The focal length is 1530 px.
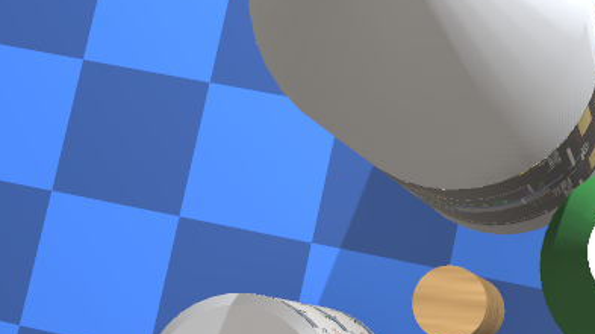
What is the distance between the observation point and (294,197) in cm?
62.6

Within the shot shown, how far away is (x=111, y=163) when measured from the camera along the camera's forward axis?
64.5cm

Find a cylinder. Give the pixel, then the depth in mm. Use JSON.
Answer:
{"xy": [457, 306], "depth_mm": 539}

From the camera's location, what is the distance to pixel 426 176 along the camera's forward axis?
0.43 m

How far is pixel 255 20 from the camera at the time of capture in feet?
1.28
